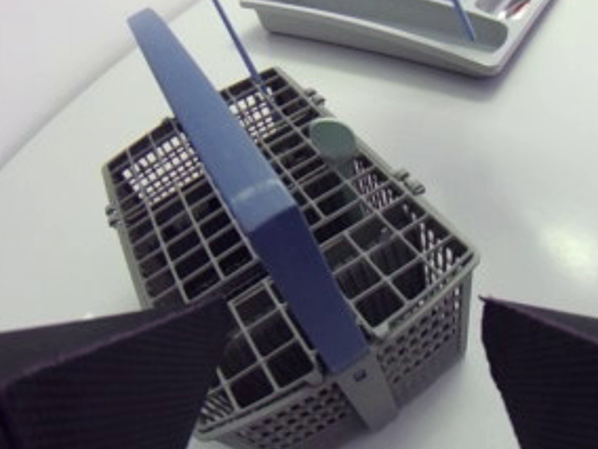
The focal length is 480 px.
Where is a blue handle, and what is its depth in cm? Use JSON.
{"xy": [262, 207], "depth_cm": 12.8}
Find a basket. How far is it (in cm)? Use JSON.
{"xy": [295, 399], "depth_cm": 19.1}
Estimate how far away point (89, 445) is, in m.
0.051
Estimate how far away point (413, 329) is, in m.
0.211
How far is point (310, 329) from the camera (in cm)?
15.9
